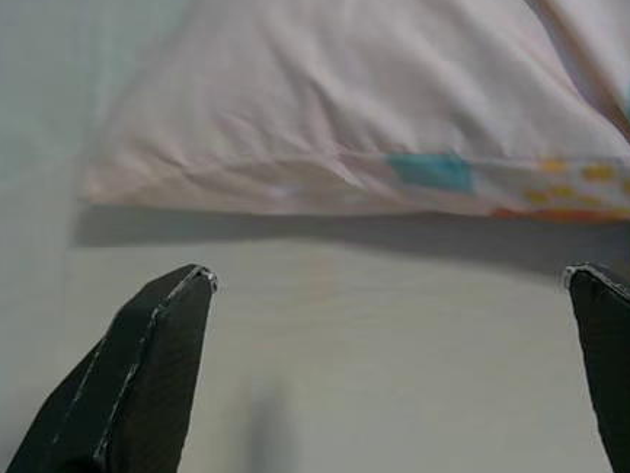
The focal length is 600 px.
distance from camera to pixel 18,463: 0.07m
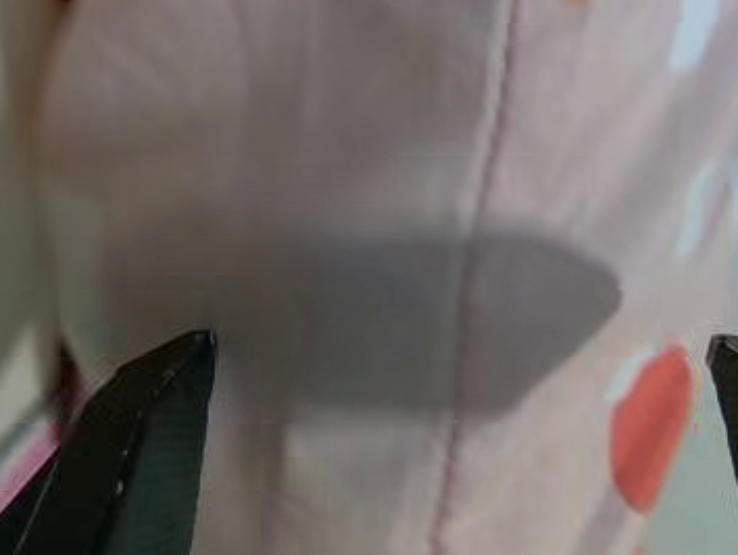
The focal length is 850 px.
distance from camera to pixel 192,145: 0.11m
